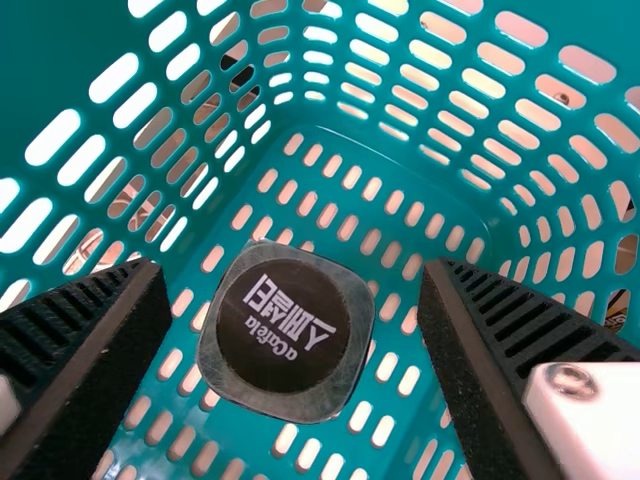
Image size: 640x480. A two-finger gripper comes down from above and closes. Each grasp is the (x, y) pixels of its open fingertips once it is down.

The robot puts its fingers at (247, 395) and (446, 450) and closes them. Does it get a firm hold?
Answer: No

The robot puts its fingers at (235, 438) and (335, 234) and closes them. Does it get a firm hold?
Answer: Yes

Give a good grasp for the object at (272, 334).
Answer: [[189, 290], [374, 357]]

